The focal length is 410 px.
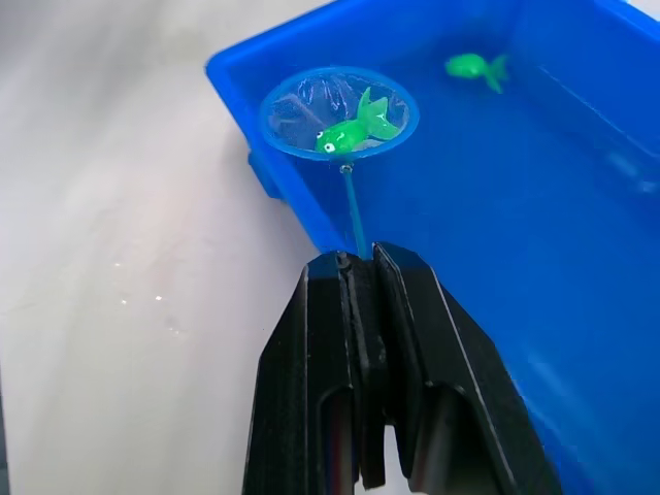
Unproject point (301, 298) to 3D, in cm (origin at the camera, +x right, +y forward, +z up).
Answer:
(-0.5, 6.9, -0.9)

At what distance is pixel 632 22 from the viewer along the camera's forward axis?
0.194m

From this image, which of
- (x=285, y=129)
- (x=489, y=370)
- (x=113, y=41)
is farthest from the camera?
(x=113, y=41)

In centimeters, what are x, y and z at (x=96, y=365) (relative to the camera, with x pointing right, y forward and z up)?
(-12.8, 21.8, -6.6)

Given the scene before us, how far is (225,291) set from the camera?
223 millimetres

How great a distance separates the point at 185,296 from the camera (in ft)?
0.744

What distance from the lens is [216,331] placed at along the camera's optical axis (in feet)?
0.698

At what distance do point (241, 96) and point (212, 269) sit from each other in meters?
0.097

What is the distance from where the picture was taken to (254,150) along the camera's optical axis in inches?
7.73

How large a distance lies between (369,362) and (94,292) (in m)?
0.232

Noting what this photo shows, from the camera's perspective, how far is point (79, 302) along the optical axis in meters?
0.237

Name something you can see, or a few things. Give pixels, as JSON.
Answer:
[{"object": "net", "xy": [339, 112]}]

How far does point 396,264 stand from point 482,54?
9.36 inches

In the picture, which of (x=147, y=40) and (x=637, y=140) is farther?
(x=147, y=40)

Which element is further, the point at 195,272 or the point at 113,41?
the point at 113,41

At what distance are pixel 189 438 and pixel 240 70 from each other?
190mm

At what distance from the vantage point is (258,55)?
0.218 metres

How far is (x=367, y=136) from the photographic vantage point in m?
0.182
